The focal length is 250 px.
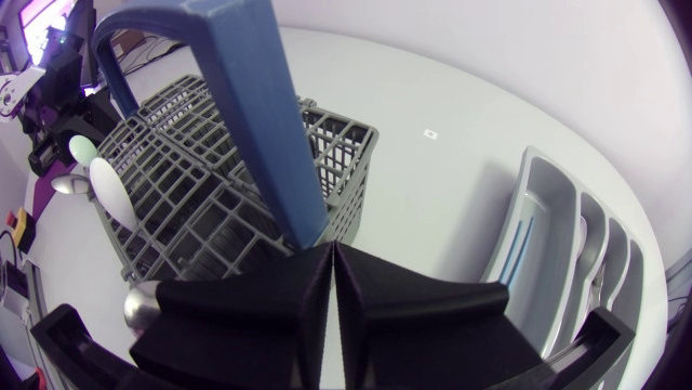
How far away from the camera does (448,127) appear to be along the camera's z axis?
1.063 feet

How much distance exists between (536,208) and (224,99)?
33.4 cm

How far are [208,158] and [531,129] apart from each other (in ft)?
1.557

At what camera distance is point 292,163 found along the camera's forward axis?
68 mm

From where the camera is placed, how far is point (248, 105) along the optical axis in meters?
0.048

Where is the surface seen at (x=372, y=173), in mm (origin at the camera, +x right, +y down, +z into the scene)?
(41, -10, 273)

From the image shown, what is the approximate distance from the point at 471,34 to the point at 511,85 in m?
0.139

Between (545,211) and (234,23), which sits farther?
(545,211)

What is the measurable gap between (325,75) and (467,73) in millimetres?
307

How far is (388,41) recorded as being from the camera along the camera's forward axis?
51.7 cm

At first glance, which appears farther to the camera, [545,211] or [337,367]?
[545,211]

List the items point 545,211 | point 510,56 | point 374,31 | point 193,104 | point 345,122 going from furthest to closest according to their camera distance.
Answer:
point 374,31 > point 510,56 > point 545,211 > point 193,104 > point 345,122

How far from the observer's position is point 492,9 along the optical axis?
1.041ft

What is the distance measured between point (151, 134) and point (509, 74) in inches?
23.48

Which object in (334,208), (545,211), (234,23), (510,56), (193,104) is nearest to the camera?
(234,23)

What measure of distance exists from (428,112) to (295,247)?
0.324 metres

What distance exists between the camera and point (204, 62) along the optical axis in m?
0.040

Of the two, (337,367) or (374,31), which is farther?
(374,31)

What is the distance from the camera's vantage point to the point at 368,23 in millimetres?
506

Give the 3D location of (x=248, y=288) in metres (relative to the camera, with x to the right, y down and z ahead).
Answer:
(-0.019, 0.022, 0.047)

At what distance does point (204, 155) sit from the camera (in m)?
0.127

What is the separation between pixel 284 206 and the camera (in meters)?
0.072

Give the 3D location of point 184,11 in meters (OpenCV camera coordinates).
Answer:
(-0.029, -0.033, 0.032)
